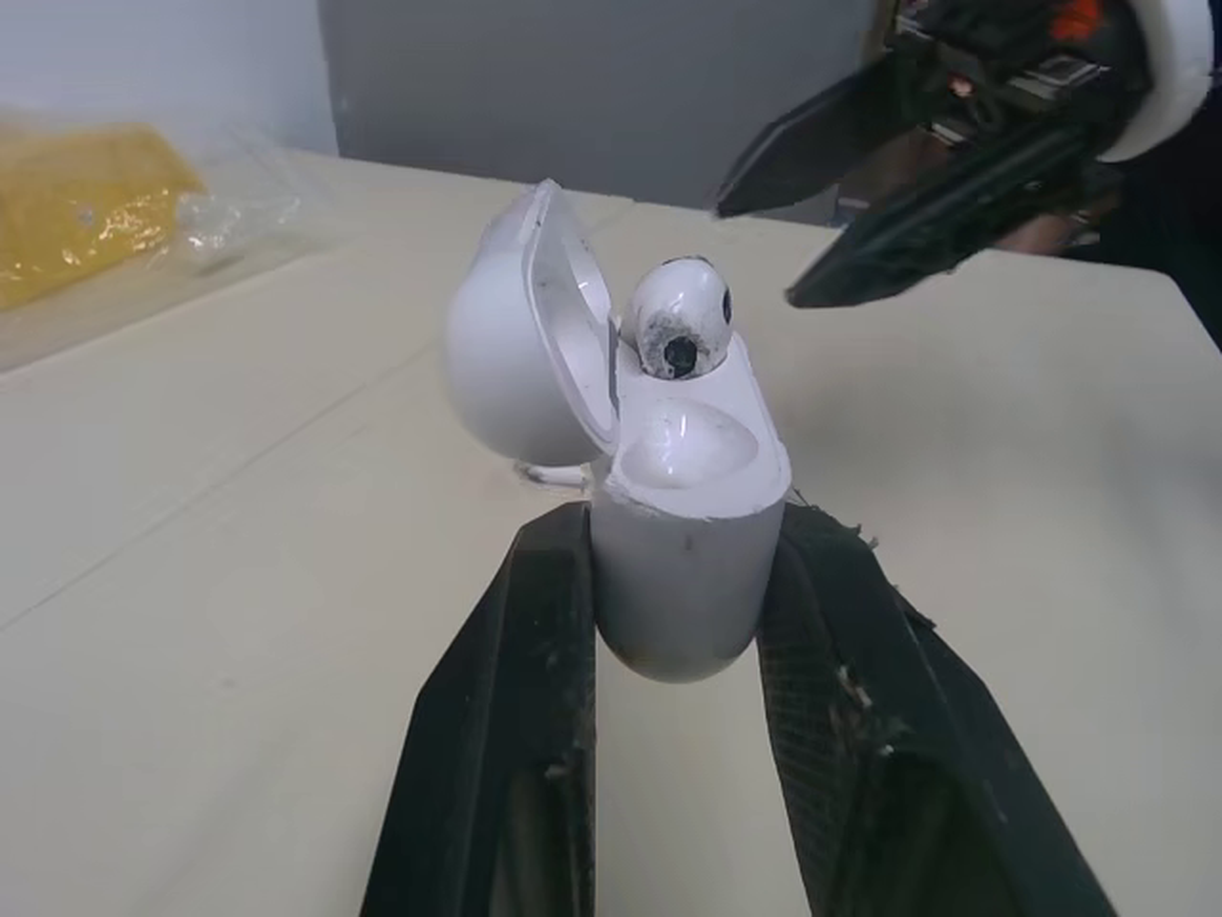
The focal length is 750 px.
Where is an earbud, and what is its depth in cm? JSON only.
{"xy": [676, 323], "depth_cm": 8.3}
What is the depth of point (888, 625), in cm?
6.6
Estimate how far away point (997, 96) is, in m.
0.178
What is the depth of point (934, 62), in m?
0.195
